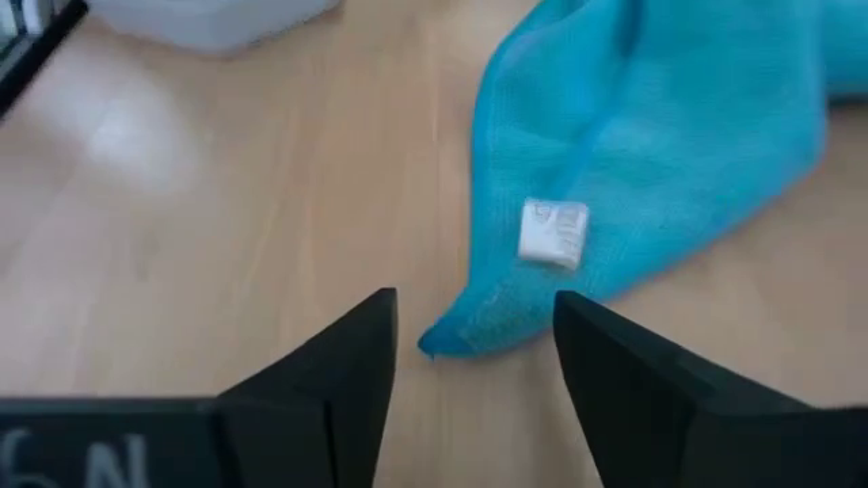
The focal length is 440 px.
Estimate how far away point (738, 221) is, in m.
0.141
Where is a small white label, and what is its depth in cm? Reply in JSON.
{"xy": [552, 232], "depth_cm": 11.6}
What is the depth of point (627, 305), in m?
0.127
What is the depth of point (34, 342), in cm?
12.7
